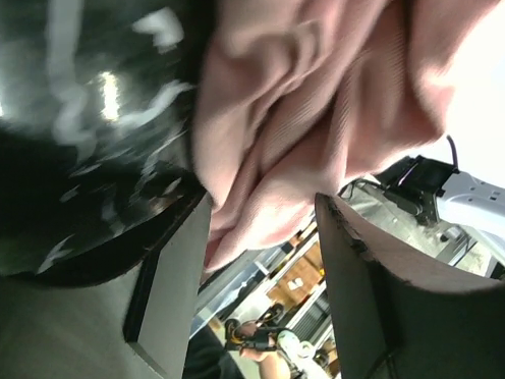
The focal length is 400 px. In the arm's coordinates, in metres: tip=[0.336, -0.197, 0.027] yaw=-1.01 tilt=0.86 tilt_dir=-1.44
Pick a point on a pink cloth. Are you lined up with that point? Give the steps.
Pink cloth: pixel (366, 4)
Spot straight below the gripper: (259, 194)
Offset right in the image: about 0.021 m
Offset up in the image: about 0.091 m
Image right, in the arm's axes = (cos(yaw), sin(yaw)) = (cos(-1.01), sin(-1.01)) = (0.532, -0.847)
Image up, in the arm's axes = (-sin(yaw), cos(yaw)) = (0.847, 0.532)
Move = offset right * image right + offset up * image up = 0.021 * (0.532, -0.847) + 0.091 * (0.847, 0.532) = (0.088, 0.031) m
Goal = tip + move = (0.336, -0.197) + (0.088, 0.031) = (0.424, -0.166) m
Distance to move = sqrt(0.088^2 + 0.031^2) = 0.093 m
Lined up (within 0.02 m)? 0.093 >= 0.02, so no
